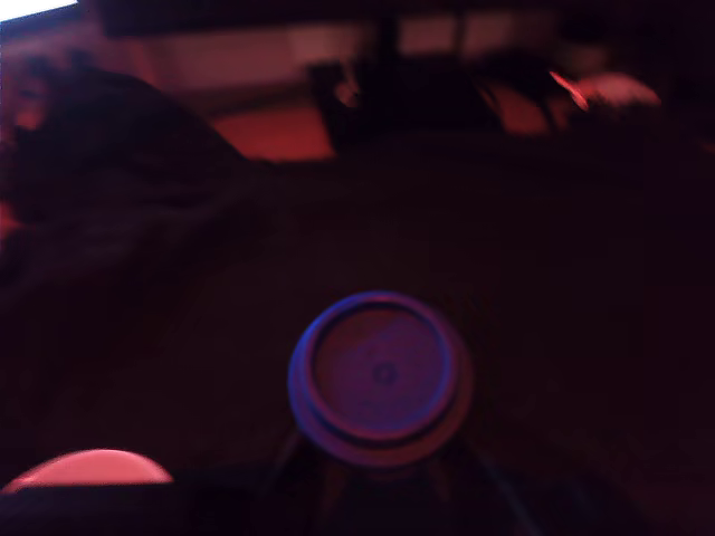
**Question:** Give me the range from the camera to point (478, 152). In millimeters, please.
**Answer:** ~459 mm.

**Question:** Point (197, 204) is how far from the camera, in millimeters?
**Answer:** ~405 mm.

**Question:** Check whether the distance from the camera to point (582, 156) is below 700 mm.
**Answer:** Yes.

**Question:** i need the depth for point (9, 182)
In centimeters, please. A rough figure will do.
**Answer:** ~43 cm.

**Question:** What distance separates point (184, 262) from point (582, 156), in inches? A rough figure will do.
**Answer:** ~14 in.

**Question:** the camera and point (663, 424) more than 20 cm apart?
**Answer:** Yes.

